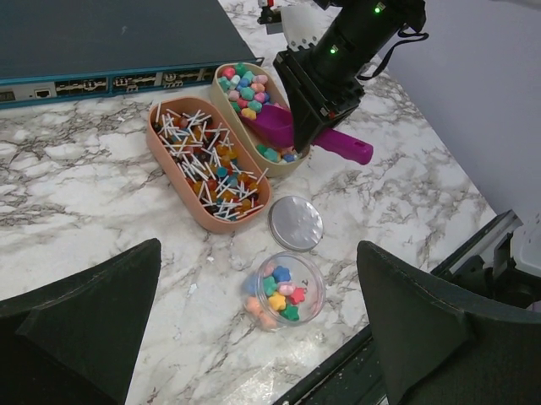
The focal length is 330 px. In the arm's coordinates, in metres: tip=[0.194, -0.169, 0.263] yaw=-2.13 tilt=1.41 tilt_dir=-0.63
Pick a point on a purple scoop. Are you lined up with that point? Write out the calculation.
Purple scoop: pixel (273, 124)
Spot straight below the gripper: (171, 334)
Gap right in the picture ≈ 0.098 m
Gap up in the picture ≈ 0.294 m
Picture right, in the arm's axes = (cos(yaw), sin(yaw)) = (cos(-2.13), sin(-2.13)) = (-0.531, -0.848)
Picture up, in the arm's axes = (-sin(yaw), cos(yaw)) = (0.848, -0.531)
Move = gap right · picture right + gap up · picture up = 0.098 · (-0.531, -0.848) + 0.294 · (0.848, -0.531) = (0.197, -0.239) m
Target = tip + move = (0.194, -0.169) + (0.197, -0.239) = (0.391, -0.408) m
Distance to move = √(0.197² + (-0.239)²) = 0.310 m
Lined up (within 0.02 m)? 0.310 ≥ 0.02, so no
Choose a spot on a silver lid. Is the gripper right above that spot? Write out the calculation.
Silver lid: pixel (296, 224)
Spot straight below the gripper: (171, 334)
Gap right in the picture ≈ 0.149 m
Gap up in the picture ≈ 0.156 m
Picture right, in the arm's axes = (cos(yaw), sin(yaw)) = (cos(-2.13), sin(-2.13)) = (-0.531, -0.848)
Picture up, in the arm's axes = (-sin(yaw), cos(yaw)) = (0.848, -0.531)
Move = gap right · picture right + gap up · picture up = 0.149 · (-0.531, -0.848) + 0.156 · (0.848, -0.531) = (0.053, -0.209) m
Target = tip + move = (0.194, -0.169) + (0.053, -0.209) = (0.247, -0.378) m
Distance to move = √(0.053² + (-0.209)²) = 0.216 m
Lined up (within 0.02 m)? 0.216 ≥ 0.02, so no
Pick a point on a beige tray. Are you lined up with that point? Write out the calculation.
Beige tray: pixel (218, 97)
Spot straight below the gripper: (171, 334)
Gap right in the picture ≈ 0.015 m
Gap up in the picture ≈ 0.328 m
Picture right, in the arm's axes = (cos(yaw), sin(yaw)) = (cos(-2.13), sin(-2.13)) = (-0.531, -0.848)
Picture up, in the arm's axes = (-sin(yaw), cos(yaw)) = (0.848, -0.531)
Move = gap right · picture right + gap up · picture up = 0.015 · (-0.531, -0.848) + 0.328 · (0.848, -0.531) = (0.270, -0.187) m
Target = tip + move = (0.194, -0.169) + (0.270, -0.187) = (0.464, -0.356) m
Distance to move = √(0.270² + (-0.187)²) = 0.328 m
Lined up (within 0.02 m)? 0.328 ≥ 0.02, so no
